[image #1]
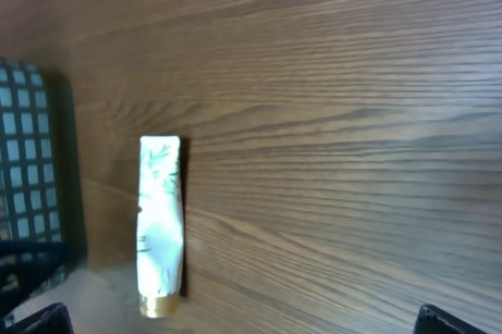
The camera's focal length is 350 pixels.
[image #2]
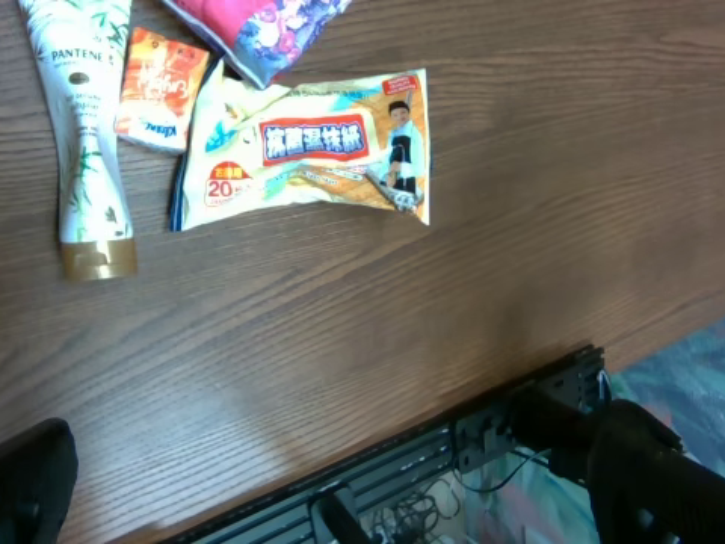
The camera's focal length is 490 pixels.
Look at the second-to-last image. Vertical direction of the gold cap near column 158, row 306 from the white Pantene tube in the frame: down
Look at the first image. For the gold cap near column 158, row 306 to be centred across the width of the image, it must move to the right.
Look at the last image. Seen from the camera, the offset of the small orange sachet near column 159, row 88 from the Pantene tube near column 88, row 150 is 0.033 m right, 0.053 m up and 0.037 m forward.
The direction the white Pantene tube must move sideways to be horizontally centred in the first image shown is right.
